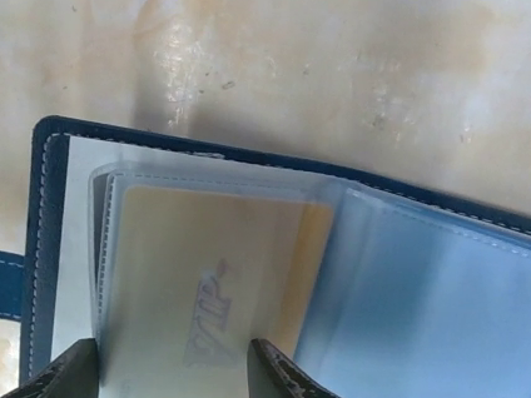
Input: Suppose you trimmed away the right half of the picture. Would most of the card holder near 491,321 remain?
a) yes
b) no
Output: b
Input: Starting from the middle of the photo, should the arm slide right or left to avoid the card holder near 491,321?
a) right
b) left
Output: b
